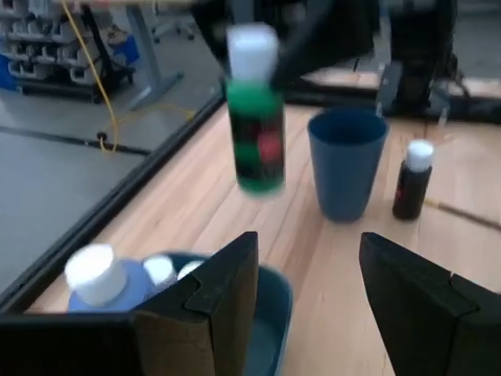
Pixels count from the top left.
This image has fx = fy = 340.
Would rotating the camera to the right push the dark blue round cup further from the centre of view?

no

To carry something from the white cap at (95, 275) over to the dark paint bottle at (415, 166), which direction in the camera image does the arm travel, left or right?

right

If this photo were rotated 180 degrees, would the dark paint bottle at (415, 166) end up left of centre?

yes

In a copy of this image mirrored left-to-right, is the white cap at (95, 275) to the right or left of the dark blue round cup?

right

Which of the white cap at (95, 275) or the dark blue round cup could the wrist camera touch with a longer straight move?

the dark blue round cup

